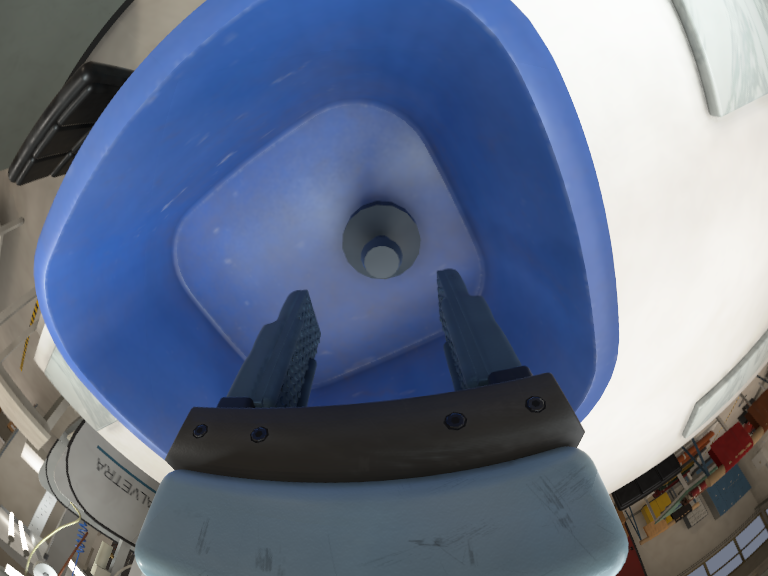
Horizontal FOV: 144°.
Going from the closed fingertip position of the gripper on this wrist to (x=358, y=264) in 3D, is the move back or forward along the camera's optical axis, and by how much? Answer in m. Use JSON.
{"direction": "forward", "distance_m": 0.097}

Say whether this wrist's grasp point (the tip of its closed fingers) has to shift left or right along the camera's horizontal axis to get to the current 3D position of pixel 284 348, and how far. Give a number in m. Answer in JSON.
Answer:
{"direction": "left", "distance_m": 0.032}

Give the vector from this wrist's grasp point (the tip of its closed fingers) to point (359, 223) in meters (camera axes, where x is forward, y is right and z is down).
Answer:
(0.080, -0.015, -0.058)

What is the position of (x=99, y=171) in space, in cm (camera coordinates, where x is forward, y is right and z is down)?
(9.2, -13.4, -5.5)

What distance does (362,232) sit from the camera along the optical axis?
0.772ft

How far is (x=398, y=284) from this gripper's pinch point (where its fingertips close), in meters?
0.129

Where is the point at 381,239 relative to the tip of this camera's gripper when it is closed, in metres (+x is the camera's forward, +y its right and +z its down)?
(0.055, 0.003, -0.041)

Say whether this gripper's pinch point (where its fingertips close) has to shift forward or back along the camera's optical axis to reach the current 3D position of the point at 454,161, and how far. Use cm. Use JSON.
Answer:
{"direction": "forward", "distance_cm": 4.4}

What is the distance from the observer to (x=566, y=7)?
0.176 metres

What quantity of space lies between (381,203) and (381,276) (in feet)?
0.208

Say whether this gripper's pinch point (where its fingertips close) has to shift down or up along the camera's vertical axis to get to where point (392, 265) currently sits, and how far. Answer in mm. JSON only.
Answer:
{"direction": "up", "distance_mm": 24}

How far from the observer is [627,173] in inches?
10.09

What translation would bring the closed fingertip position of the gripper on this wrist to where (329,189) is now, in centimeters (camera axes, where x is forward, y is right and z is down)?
(8.6, -4.1, -8.9)

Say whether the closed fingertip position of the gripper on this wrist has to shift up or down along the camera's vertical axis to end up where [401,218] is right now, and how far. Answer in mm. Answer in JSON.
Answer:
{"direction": "up", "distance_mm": 62}

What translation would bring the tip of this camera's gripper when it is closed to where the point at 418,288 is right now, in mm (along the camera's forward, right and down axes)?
(129, 36, -8)

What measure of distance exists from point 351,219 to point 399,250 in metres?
0.051

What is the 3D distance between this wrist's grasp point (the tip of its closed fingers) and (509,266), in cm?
11.8

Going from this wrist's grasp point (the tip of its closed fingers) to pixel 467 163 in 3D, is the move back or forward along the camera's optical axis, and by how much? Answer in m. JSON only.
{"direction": "forward", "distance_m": 0.025}

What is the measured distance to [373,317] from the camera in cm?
29.7

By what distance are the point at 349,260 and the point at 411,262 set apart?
0.168ft
